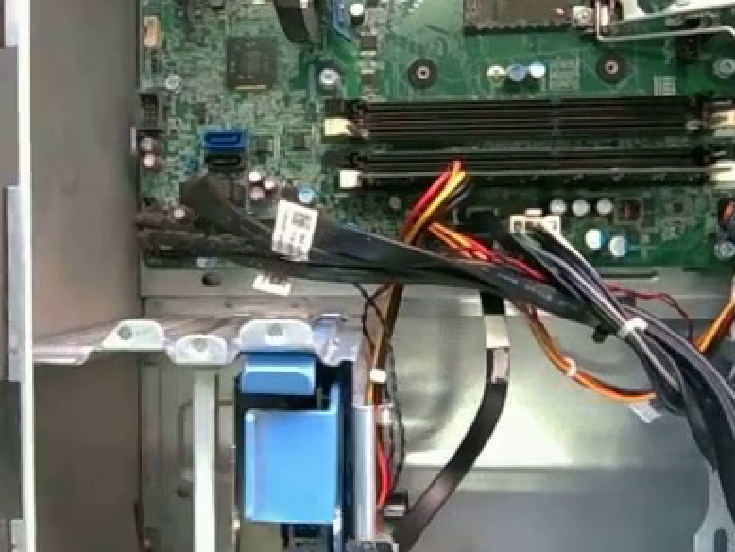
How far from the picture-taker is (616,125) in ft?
1.006

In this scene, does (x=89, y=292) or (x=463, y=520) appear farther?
(x=463, y=520)

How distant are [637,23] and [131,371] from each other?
25.1 cm

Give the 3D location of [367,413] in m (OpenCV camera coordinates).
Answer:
(0.000, 0.034, 0.186)

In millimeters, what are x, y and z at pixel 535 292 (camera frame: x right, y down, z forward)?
(55, 5, 257)

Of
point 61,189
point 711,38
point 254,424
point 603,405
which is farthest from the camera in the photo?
point 603,405

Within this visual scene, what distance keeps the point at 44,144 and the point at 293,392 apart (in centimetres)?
11.1

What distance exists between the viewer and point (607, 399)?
33.2cm

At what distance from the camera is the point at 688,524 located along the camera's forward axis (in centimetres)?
33.4

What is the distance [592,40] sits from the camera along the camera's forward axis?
0.313 m

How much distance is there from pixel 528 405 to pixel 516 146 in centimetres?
11.1

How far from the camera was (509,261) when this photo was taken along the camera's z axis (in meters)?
0.262

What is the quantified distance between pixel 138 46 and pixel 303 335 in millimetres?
198

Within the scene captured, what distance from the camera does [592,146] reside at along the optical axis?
30.8cm

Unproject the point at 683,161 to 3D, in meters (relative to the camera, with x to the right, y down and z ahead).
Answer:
(0.122, -0.045, 0.305)

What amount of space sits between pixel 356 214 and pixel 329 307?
0.040 metres

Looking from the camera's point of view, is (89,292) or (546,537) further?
(546,537)

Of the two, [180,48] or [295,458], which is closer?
[295,458]

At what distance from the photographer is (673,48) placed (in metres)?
0.312

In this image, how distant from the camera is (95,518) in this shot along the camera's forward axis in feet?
0.865

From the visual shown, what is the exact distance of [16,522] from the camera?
16.4cm

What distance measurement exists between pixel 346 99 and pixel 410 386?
0.414ft

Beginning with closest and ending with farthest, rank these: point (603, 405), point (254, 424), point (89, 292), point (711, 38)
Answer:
1. point (254, 424)
2. point (89, 292)
3. point (711, 38)
4. point (603, 405)
